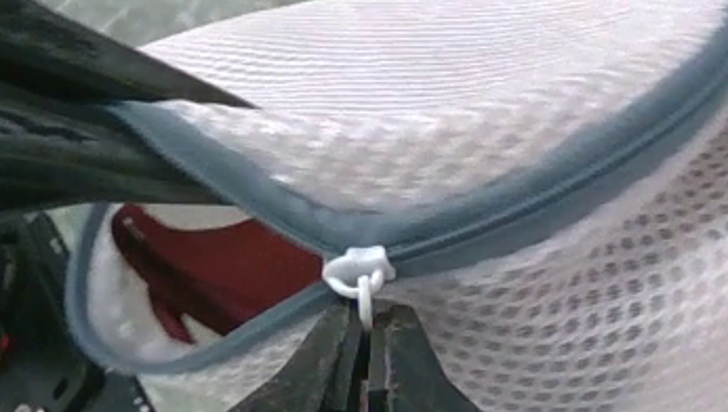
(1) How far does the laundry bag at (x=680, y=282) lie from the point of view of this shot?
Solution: 14.9 cm
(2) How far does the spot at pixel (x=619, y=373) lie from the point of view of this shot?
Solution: 15.0 cm
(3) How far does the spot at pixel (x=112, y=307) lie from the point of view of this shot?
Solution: 17.3 cm
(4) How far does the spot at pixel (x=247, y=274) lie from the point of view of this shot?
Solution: 17.3 cm
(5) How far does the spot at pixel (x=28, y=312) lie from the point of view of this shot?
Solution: 44.6 cm
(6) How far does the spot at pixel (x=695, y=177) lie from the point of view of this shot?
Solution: 15.1 cm
